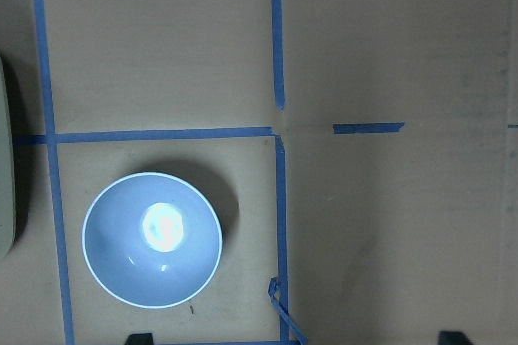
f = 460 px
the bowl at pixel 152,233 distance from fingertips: 14.1 inches
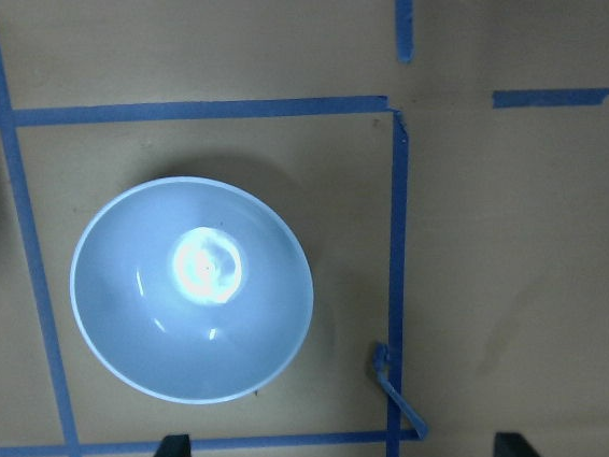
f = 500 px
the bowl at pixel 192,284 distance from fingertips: 7.7 inches
